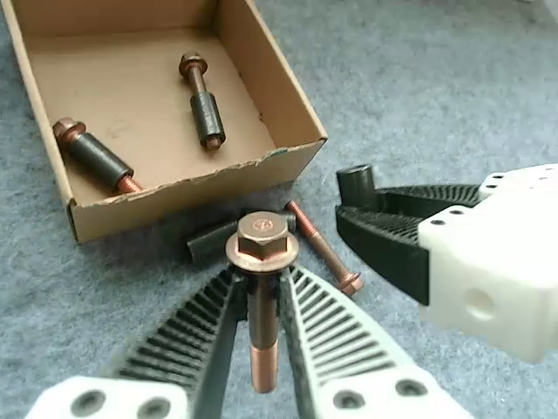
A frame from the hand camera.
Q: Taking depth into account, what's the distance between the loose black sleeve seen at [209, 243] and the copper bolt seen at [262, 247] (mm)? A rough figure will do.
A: 125 millimetres
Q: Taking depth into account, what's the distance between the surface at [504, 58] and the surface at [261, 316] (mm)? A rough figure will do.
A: 468 millimetres
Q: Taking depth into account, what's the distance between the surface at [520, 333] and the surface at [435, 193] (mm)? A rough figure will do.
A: 86 millimetres
